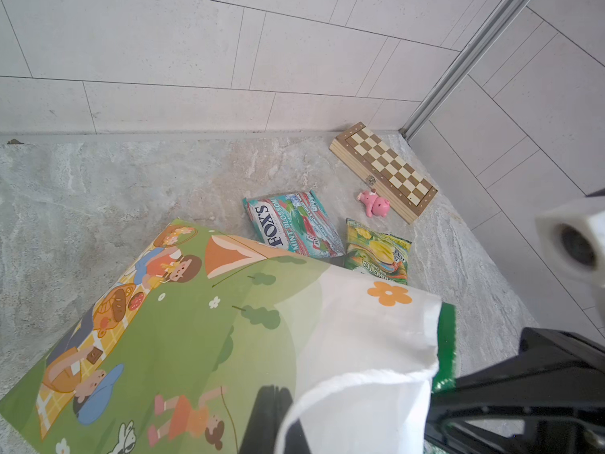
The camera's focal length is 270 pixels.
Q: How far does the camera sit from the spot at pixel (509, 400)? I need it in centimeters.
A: 14.4
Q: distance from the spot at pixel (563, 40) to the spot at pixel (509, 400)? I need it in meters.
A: 0.738
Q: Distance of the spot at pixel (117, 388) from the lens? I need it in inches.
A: 6.8
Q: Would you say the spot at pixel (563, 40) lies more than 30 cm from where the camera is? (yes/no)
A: Yes
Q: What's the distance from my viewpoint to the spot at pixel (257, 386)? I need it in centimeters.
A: 13.2
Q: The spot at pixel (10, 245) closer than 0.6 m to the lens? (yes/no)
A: Yes
